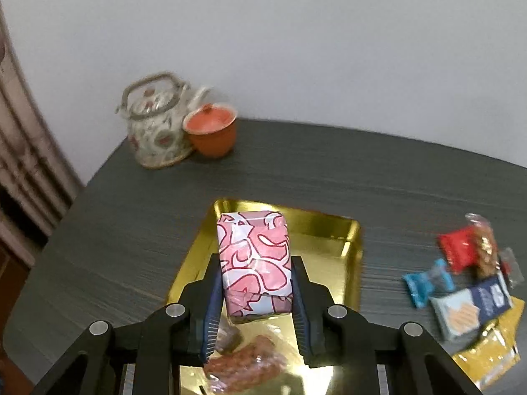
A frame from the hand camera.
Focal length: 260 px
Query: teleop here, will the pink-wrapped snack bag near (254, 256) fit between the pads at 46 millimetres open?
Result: yes
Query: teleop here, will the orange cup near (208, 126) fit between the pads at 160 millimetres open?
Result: yes
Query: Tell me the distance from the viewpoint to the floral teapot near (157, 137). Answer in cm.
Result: Estimated at 39.4 centimetres.
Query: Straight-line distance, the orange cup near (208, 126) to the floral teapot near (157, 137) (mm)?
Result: 89 millimetres or so.
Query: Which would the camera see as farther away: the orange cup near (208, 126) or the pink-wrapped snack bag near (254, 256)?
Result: The orange cup is further away.
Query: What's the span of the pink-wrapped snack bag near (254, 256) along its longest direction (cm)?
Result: That's around 4.8 centimetres.
